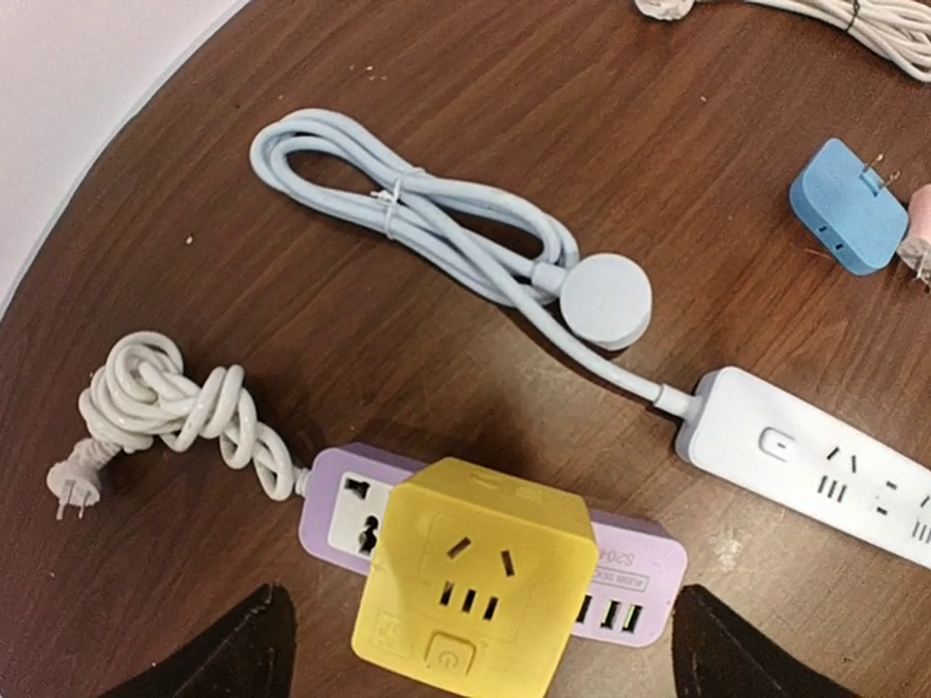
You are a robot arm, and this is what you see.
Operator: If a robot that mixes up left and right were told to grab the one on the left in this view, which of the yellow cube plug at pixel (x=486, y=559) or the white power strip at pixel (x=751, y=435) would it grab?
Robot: the white power strip
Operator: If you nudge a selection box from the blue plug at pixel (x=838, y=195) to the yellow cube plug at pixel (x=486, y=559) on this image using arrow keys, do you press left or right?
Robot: left
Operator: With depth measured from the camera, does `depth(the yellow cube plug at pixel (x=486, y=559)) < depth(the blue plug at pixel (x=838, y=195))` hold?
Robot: yes
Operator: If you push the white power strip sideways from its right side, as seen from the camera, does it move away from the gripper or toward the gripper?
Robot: toward the gripper
